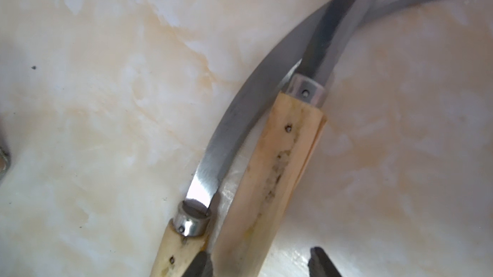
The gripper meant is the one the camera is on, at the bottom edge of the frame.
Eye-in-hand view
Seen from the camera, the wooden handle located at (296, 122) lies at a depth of 92 mm.
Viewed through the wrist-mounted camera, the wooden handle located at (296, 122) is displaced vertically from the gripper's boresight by 49 mm up.
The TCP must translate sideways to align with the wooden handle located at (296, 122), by 12 mm right.
